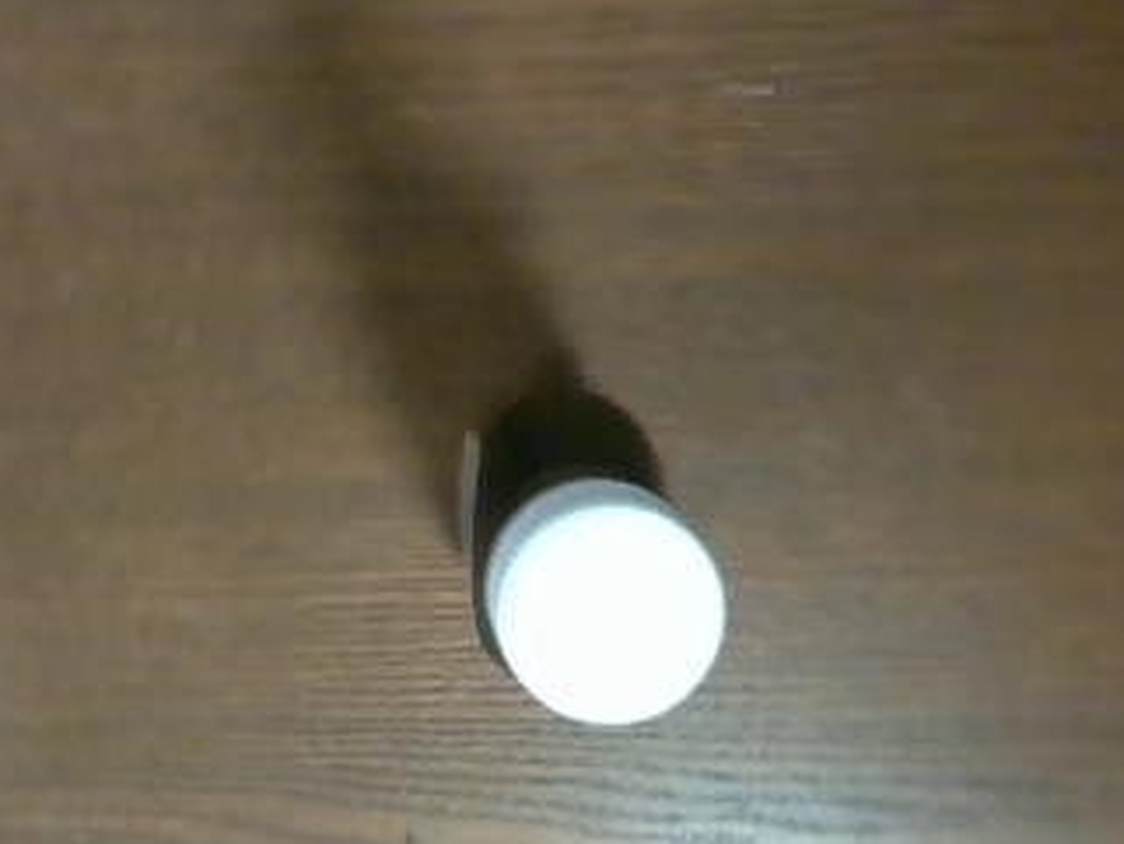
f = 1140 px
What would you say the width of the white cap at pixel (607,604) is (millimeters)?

34 mm

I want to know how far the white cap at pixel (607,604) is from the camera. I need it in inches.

6 in

